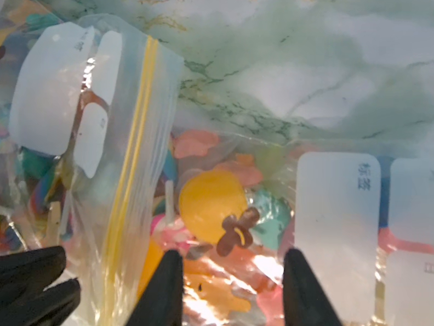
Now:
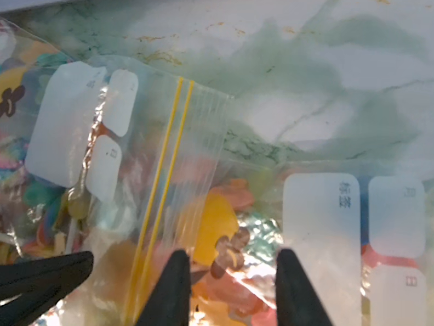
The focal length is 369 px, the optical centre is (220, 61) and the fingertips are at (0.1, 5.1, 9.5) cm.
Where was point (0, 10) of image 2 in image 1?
out of view
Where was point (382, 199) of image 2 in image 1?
[405, 182]
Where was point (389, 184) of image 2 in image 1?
[412, 167]
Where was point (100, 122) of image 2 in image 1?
[89, 88]
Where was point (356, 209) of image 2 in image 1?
[376, 191]
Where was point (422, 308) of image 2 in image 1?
out of view
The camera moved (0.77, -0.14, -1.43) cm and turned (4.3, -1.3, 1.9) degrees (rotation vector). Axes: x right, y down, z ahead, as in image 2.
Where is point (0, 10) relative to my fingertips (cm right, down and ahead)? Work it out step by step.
In image 1: out of view, so can't triangulate
Depth ~ 24.5 cm
Right of the camera ~ -14.8 cm
Down from the camera ~ -3.1 cm
From the fingertips = (right, down, depth) - fingertips = (-14.8, -3.1, 24.5) - (0.1, 5.1, 9.5) = (-14.9, -8.2, 15.0) cm
Between the fingers? no
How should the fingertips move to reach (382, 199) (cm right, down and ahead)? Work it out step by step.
In image 1: (405, 182)
Lens distortion: small
With the camera's turn undone = (405, 182) rotated by (-4.3, 1.3, -1.9) degrees = (425, 209)
Shift in x = 425 - 382 = 43 px
Pixels from centre = 425 - 220 = 205 px
Depth = (focal length * move right - pixels from centre * move ahead) / shift = (369 * 0.77 - 205 * (-1.43)) / 43 = (284.13 - (-293.15)) / 43 = 577.28 / 43 = 13.4 cm
Right of the camera ~ 5.9 cm
Down from the camera ~ 4.7 cm
From the fingertips = (right, down, depth) - fingertips = (5.9, 4.7, 13.4) - (0.1, 5.1, 9.5) = (5.8, -0.4, 3.9) cm
Between the fingers? no
